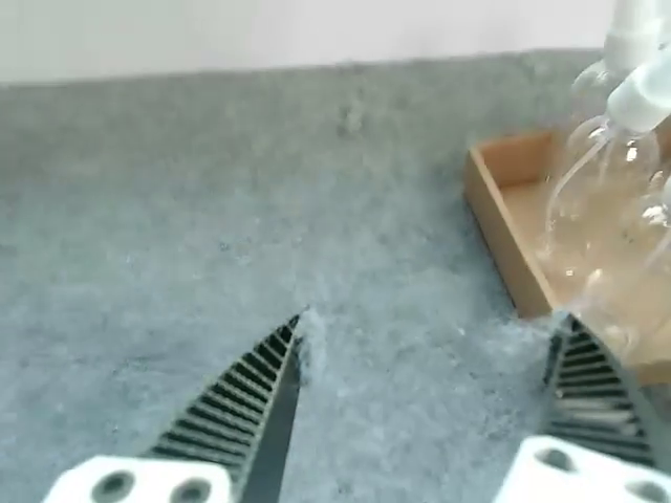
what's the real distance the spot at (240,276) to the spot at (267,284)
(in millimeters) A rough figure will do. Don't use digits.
twenty millimetres
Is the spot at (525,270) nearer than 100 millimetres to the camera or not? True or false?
false
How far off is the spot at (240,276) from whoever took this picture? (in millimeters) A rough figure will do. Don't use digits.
three hundred four millimetres
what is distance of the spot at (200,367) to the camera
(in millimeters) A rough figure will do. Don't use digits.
two hundred sixty-nine millimetres
